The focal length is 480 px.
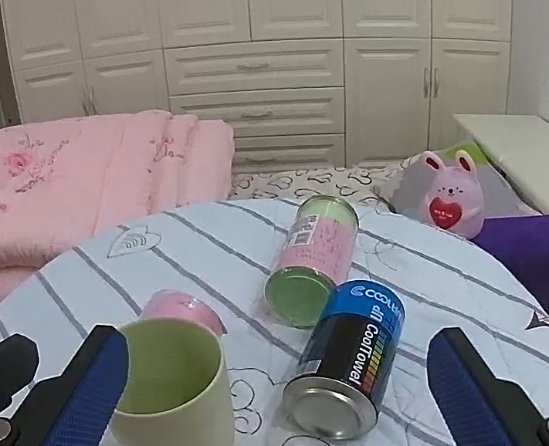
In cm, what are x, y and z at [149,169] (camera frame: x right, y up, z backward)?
(-33.7, 14.3, -125.0)

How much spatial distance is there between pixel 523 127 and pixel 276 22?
1.107 m

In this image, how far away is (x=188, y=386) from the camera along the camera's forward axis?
29.2 centimetres

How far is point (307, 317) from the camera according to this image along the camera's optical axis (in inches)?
15.93

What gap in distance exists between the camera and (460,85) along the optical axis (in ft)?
6.605

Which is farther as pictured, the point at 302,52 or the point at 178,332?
the point at 302,52

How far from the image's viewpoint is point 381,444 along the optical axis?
0.973 ft

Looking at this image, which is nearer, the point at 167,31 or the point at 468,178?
the point at 468,178

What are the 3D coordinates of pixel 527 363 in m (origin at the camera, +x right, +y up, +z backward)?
(0.207, -0.117, -0.341)

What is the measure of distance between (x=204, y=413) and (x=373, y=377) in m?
0.116

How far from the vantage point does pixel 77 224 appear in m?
0.979

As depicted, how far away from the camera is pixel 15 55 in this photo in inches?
78.31

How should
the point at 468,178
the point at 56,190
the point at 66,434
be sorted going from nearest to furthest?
the point at 66,434, the point at 468,178, the point at 56,190

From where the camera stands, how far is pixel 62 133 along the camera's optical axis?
1457mm

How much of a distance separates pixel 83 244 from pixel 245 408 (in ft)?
1.075

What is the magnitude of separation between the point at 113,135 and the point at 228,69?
2.530 feet

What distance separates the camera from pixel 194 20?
6.319 feet

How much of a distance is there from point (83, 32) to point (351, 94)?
1269mm

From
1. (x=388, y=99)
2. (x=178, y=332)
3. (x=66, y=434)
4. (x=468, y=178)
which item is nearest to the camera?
(x=66, y=434)

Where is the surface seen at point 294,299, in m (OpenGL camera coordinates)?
(0.017, -0.064, -0.400)

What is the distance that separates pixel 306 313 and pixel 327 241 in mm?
66

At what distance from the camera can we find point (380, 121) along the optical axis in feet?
6.942

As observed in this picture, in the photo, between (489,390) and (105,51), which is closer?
(489,390)
